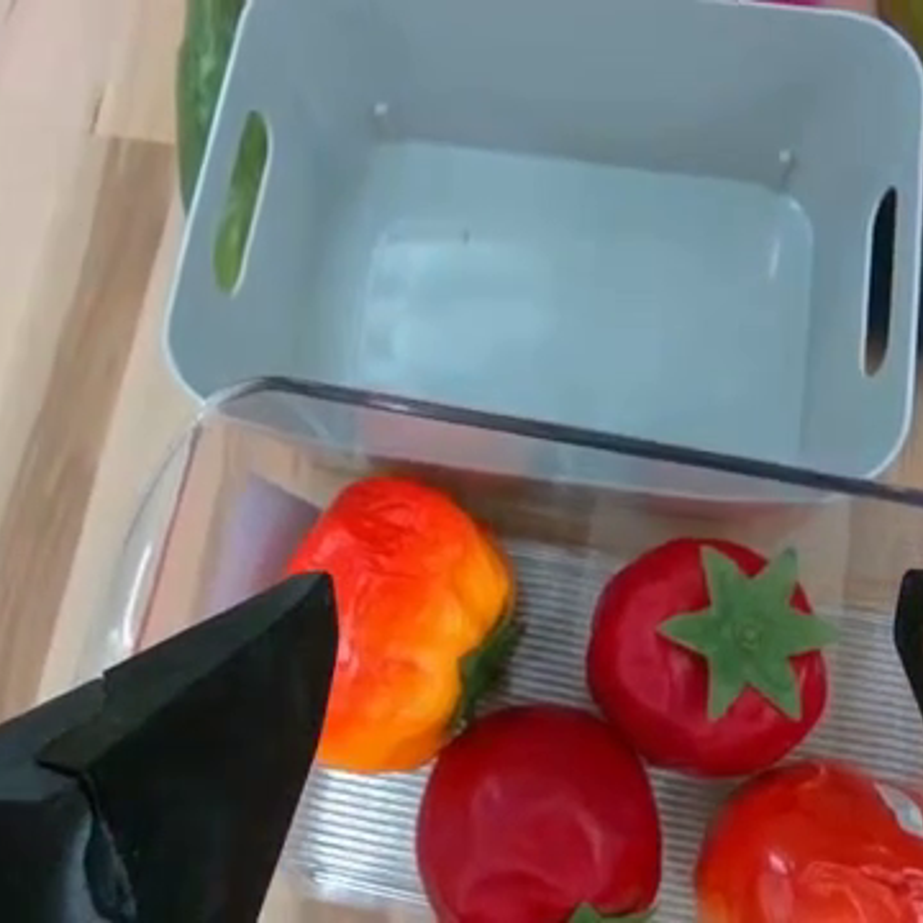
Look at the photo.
1. In the frame, is the red tomato at [537, 847] right or left of the jaws?
left
2. Which way across the photo must the red tomato at [537, 847] be dragged so that it reaches the green calyx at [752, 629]? Answer right or left.
right
3. The red tomato at [537, 847] won't move. To reach it, does the green calyx go up or down in the image?
down
